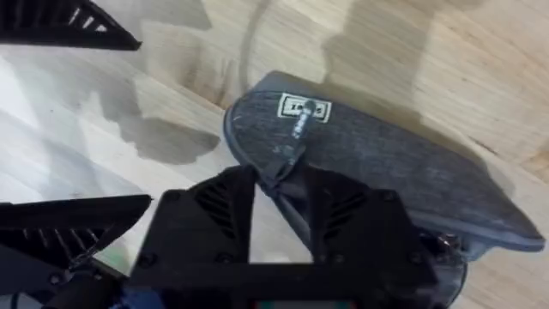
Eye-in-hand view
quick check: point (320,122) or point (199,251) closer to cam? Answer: Point (199,251).
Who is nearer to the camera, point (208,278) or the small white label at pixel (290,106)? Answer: Point (208,278).
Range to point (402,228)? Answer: 125 mm.
